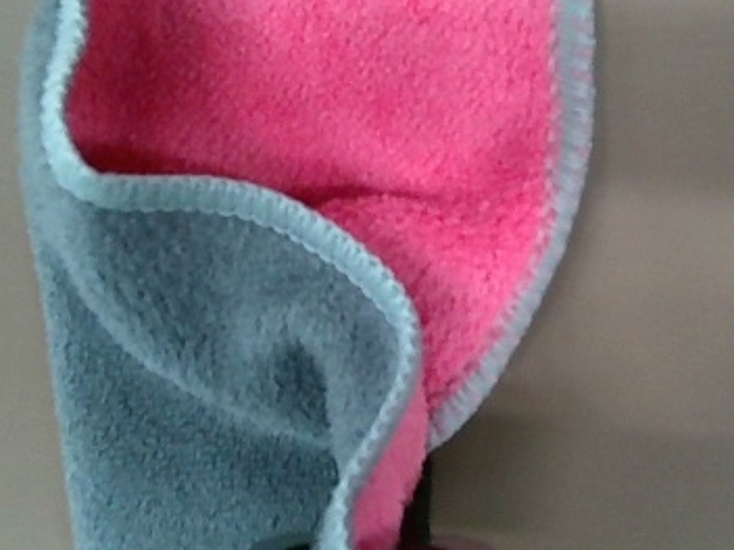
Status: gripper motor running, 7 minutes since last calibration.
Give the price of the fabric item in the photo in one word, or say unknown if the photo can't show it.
Unknown
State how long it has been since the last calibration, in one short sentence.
It has been 7 minutes since the last calibration.
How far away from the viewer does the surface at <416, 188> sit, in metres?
0.140 meters
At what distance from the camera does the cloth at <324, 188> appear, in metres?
0.143 meters
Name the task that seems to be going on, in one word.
Folding
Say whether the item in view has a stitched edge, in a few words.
Yes, it does.
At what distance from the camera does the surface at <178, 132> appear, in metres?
0.143 meters
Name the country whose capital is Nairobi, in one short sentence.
Nairobi is the capital of Kenya.
